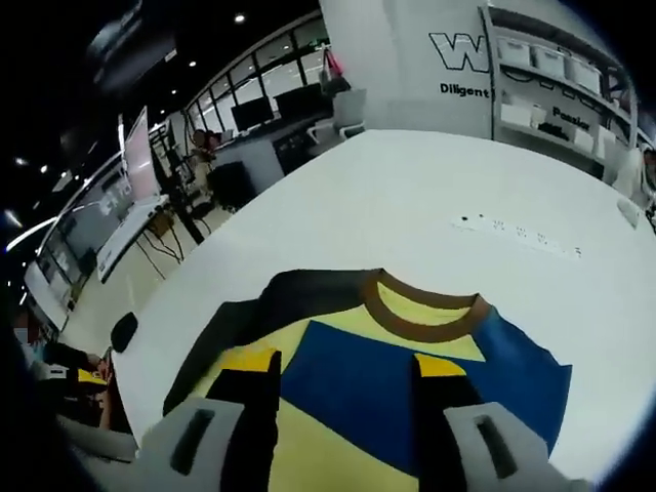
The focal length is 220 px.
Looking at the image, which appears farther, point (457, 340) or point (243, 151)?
point (243, 151)

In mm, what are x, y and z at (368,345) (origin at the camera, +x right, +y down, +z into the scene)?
(27, 84, 190)

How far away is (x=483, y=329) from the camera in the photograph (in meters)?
0.168

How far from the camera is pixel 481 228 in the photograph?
0.903ft

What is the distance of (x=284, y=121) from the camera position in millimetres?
2117

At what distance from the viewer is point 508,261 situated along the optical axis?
221 millimetres

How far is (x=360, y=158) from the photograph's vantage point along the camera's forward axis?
1.877 feet

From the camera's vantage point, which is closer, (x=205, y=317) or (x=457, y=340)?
(x=457, y=340)

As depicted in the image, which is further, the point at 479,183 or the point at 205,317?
the point at 479,183

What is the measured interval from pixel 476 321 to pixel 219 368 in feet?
0.885

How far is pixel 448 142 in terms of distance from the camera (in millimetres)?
581

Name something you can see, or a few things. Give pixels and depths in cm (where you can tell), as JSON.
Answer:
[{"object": "dark sleeve", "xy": [256, 308], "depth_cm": 23.2}, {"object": "collar", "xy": [425, 313], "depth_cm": 20.0}, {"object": "table", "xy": [410, 195], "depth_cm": 37.3}, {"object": "garment", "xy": [338, 431], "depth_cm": 13.6}, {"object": "white power strip", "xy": [518, 235], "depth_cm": 24.6}, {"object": "blue sleeve", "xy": [528, 372]}]

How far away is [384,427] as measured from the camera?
131 mm

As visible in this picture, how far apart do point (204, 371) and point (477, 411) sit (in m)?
0.248

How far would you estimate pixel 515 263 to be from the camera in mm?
216

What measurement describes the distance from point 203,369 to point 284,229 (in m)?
0.268

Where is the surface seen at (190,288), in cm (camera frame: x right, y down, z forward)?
(-26.7, 5.8, 31.7)
